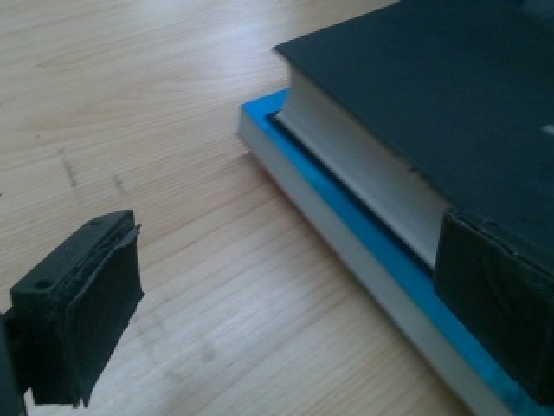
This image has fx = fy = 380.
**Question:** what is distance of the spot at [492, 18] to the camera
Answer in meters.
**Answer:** Approximately 0.198 meters

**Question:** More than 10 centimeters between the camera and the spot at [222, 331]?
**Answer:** Yep

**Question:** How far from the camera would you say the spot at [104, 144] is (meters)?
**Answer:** Approximately 0.210 meters

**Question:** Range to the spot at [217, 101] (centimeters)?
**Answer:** Approximately 24.2 centimeters

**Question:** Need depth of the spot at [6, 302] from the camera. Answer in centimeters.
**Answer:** Approximately 15.5 centimeters

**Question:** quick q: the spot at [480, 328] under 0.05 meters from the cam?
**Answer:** Nope

